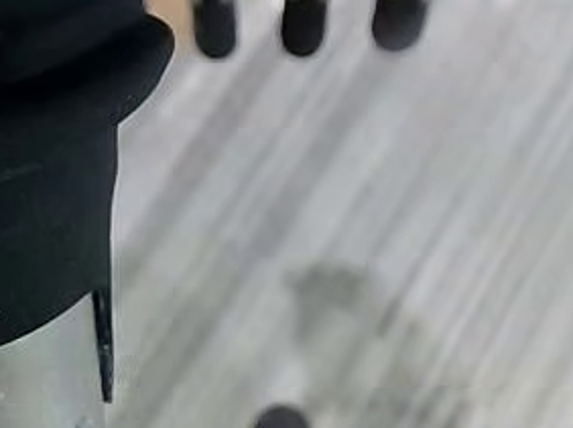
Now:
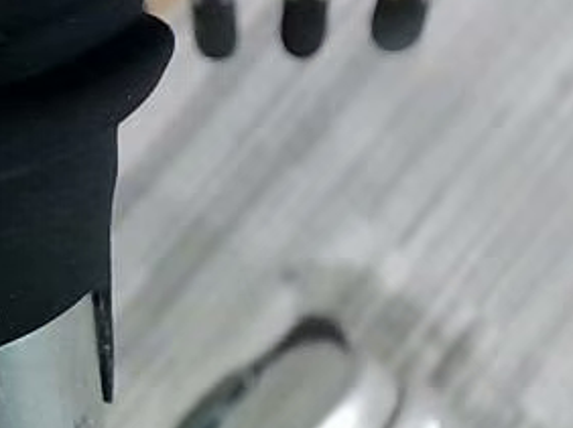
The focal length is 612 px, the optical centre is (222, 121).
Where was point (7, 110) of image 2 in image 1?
on the gripper
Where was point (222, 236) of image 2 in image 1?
[199, 342]
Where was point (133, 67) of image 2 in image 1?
on the gripper
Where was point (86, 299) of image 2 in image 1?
on the gripper
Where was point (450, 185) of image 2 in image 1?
[420, 267]
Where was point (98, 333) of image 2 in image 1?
on the gripper
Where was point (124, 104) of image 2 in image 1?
on the gripper
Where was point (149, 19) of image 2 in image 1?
on the gripper
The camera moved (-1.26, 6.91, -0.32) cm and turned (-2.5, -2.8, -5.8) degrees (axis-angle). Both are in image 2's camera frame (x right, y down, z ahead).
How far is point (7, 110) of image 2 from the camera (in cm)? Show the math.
Match in image 1: it moves with the camera, so can't triangulate
Estimated depth ≈ 6.2 cm
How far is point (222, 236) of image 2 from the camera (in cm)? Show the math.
Match in image 1: (199, 342)
Lens distortion: small
Corrected for the turn = (199, 342) rotated by (2.5, 2.8, 5.8) degrees = (208, 310)
Parallax in y = 310 − 236 = 74 px
Pixels from centre = 310 − 121 = 189 px
Depth = (focal length × move down − pixels from centre × move ahead) / parallax = (612 × 6.91 − 189 × (-0.32)) / 74 = (4228.92 − (-60.48)) / 74 = 4289.4 / 74 = 58.0 cm
